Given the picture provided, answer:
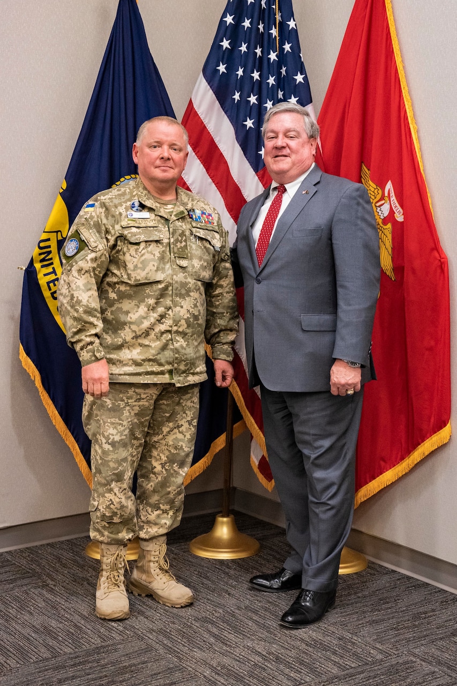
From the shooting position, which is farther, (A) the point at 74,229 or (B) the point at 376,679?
(A) the point at 74,229

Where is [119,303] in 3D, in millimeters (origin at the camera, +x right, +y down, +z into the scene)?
(-370, -133, 2354)

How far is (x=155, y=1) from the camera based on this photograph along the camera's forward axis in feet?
10.6

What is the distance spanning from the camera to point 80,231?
7.52 feet

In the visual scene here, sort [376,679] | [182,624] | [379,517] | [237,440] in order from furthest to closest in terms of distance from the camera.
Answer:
[237,440] → [379,517] → [182,624] → [376,679]

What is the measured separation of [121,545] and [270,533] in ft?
3.32

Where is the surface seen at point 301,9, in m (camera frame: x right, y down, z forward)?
(0.34, -1.54, 3.21)

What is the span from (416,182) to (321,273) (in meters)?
0.58

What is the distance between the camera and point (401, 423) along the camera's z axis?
268 centimetres

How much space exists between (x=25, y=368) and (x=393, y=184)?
5.39 feet

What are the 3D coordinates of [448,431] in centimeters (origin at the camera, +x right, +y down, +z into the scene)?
(80, 32, 253)

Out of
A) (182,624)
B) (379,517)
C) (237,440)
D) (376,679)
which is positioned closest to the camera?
(376,679)

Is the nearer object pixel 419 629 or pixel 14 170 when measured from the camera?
pixel 419 629

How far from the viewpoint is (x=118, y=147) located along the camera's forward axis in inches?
116

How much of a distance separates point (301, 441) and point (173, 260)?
76 centimetres

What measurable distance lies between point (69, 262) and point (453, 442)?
151 centimetres

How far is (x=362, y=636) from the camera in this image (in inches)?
86.4

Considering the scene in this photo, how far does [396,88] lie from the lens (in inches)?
104

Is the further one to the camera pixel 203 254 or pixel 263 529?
pixel 263 529

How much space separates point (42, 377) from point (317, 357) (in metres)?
1.23

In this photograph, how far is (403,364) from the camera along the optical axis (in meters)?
2.68

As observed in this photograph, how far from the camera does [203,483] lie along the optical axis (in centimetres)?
355

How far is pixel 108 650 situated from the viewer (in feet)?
6.85
